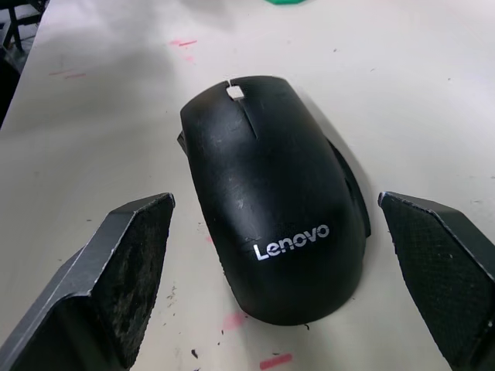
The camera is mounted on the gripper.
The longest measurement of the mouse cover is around 0.12 m.
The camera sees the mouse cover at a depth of 0.12 m.
